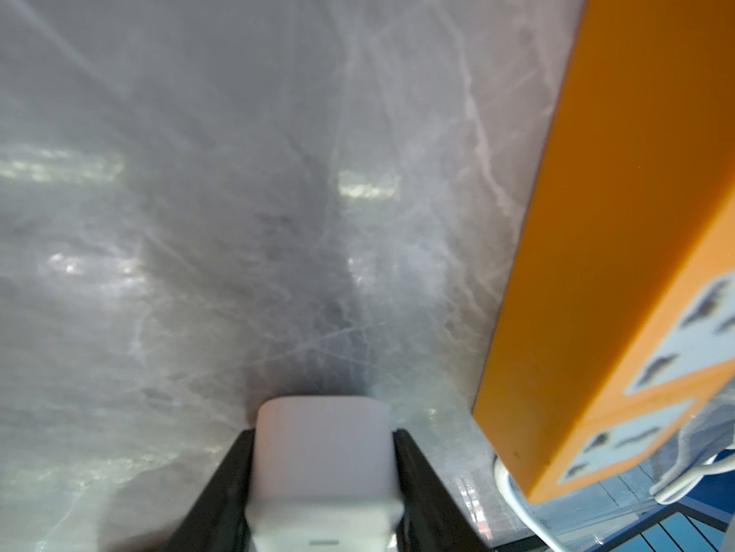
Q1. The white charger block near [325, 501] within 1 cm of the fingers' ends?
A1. no

